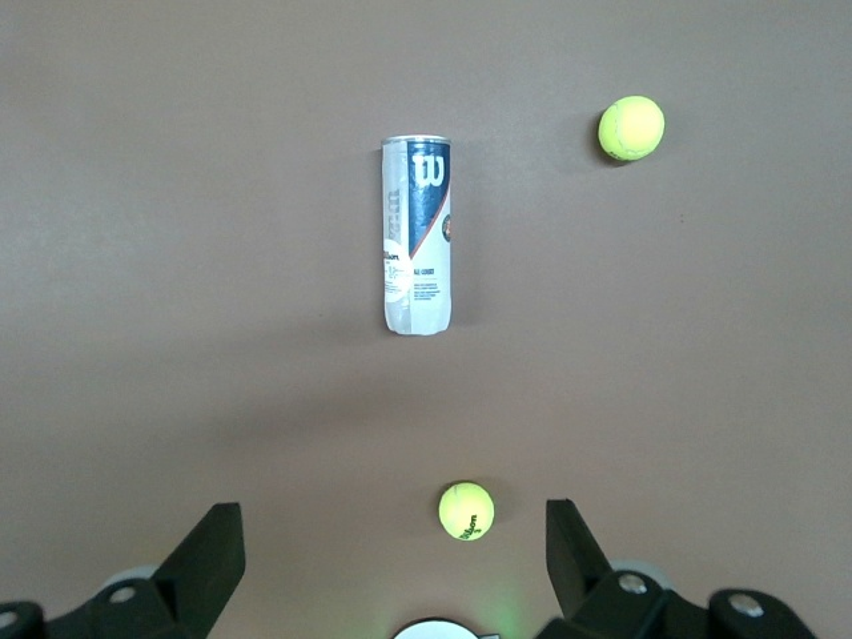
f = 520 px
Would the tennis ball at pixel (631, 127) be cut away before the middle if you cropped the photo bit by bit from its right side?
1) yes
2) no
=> 1) yes
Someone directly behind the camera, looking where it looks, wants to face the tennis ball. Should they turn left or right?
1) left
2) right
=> 2) right
